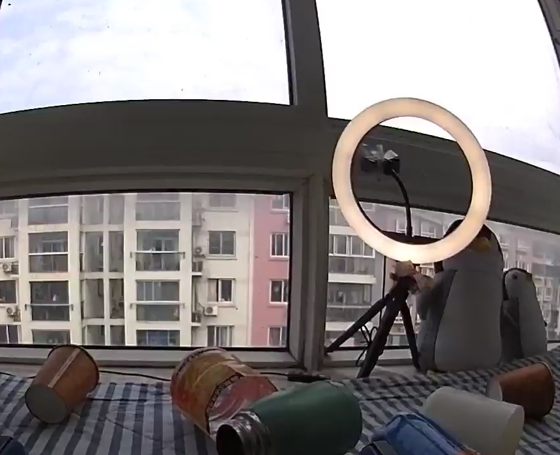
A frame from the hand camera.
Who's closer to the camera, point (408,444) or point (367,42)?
point (408,444)
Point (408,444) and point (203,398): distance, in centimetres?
19.4 cm
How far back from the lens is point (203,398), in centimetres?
34.7 cm
